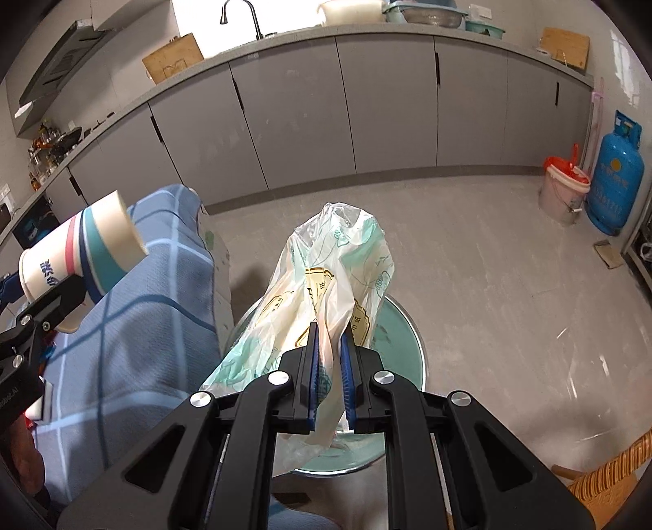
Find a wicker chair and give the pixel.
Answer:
(602, 485)

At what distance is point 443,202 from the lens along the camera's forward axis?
102.7cm

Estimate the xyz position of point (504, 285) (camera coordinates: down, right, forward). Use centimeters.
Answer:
(5.7, 60.1, 69.7)

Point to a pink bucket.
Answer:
[564,191]

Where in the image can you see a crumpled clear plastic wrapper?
(326, 277)

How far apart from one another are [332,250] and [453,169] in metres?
1.28

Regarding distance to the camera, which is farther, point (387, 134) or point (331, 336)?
point (387, 134)

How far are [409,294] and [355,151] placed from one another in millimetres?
689

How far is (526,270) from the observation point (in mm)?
711

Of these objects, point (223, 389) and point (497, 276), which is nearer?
point (223, 389)

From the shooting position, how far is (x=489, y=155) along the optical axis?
102.6 centimetres

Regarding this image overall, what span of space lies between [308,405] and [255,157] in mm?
1158

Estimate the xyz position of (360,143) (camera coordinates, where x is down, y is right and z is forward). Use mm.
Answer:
(-553, 149, 1019)

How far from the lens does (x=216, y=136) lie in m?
0.94

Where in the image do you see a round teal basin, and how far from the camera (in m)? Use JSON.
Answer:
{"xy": [399, 338], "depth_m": 0.270}

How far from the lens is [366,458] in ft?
0.61

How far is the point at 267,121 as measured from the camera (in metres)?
0.92

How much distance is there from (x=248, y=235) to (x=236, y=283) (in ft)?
0.90

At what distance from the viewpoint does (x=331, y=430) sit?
0.384 ft

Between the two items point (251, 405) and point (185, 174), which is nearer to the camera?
point (251, 405)

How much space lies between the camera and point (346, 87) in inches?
32.41
